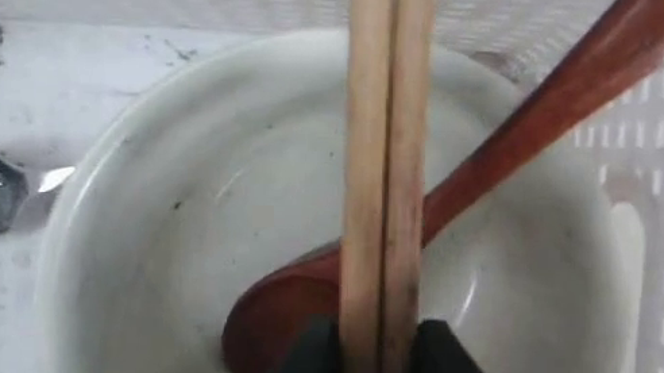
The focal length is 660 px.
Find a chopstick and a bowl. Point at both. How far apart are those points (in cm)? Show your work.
Chopstick: pixel (389, 43), depth ≈ 10.4 cm
Bowl: pixel (208, 187), depth ≈ 19.1 cm
Difference across the image ≈ 5.2 cm
Depth difference = 19.1 − 10.4 = 8.7 cm
Total distance = √(difference across the image² + depth difference²) = √(5.2² + 8.7²) = 10.1 cm
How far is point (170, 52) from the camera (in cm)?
19.3
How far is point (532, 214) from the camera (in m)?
0.186
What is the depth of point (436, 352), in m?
0.101
